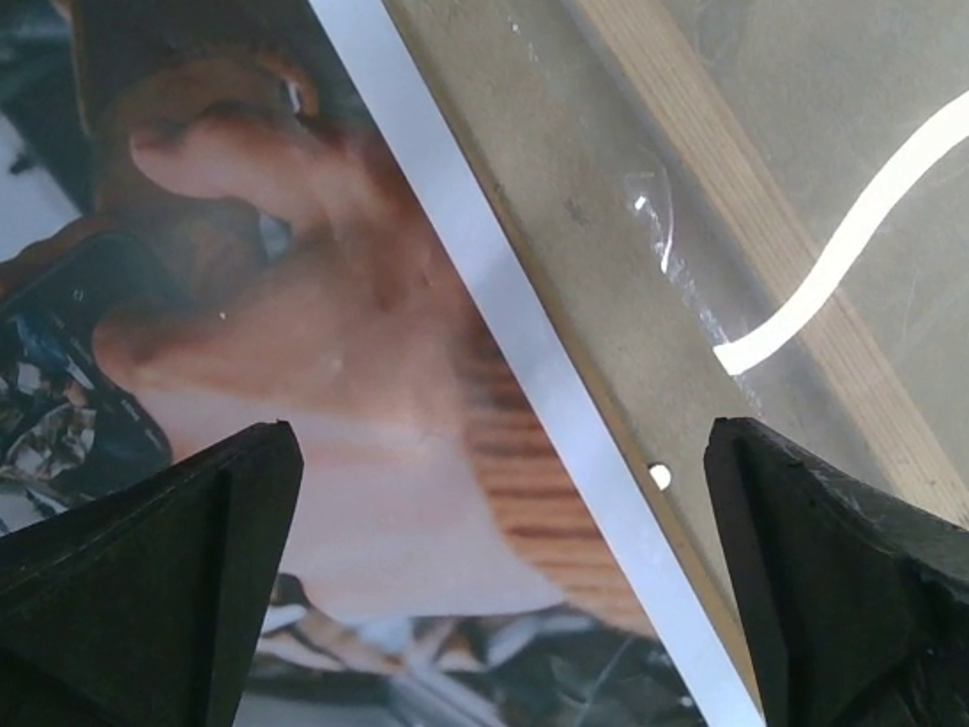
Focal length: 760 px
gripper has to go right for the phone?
no
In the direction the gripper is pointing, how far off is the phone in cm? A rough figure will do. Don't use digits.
four centimetres
